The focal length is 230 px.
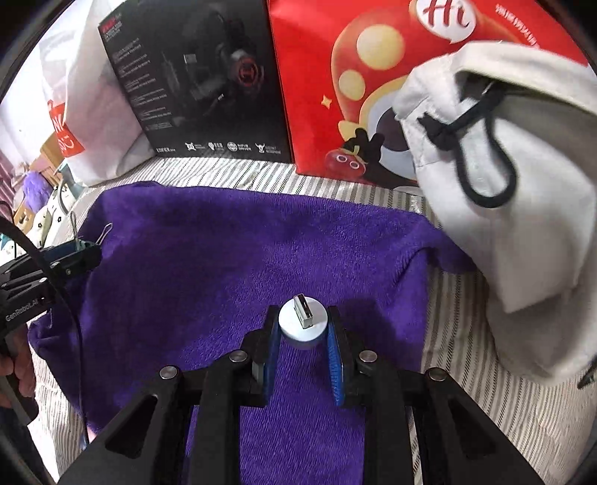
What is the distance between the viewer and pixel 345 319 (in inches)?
5.28

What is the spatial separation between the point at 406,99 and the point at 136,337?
23.9 centimetres

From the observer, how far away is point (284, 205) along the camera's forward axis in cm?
14.4

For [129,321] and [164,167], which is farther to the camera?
[164,167]

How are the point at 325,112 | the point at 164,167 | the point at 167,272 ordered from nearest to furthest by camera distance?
the point at 325,112 → the point at 167,272 → the point at 164,167

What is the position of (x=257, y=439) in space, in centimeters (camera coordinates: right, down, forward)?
(-2.7, 11.1, 10.2)

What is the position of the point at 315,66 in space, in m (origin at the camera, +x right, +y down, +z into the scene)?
(0.008, -0.118, 0.109)

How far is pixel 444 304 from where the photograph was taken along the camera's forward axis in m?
0.135

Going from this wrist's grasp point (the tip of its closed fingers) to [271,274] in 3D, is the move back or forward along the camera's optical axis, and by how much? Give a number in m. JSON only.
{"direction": "forward", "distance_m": 0.024}

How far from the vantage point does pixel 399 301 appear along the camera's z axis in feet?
0.387

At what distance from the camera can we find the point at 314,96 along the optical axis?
129 millimetres

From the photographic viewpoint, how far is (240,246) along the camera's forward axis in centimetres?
16.5

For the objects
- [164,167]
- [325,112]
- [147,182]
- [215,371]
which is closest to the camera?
[215,371]

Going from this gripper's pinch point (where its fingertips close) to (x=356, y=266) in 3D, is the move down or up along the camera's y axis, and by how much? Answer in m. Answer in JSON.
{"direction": "up", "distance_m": 0.028}

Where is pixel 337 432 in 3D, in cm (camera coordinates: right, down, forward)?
(2.0, 10.3, 10.1)

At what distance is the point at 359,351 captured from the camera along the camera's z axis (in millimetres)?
80

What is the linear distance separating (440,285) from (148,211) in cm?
25.5

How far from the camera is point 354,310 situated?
136 mm

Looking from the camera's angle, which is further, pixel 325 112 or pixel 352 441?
pixel 325 112

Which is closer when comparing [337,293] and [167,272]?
[337,293]

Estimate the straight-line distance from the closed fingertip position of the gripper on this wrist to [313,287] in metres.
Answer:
0.022

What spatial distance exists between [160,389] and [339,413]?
99mm

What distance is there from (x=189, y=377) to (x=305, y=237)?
4.35 inches

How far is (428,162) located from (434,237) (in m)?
0.043

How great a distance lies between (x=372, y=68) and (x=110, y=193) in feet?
0.904

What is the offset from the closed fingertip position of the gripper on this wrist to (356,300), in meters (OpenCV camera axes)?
(0.032, -0.007, 0.009)

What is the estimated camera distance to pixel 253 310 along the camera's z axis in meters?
0.143
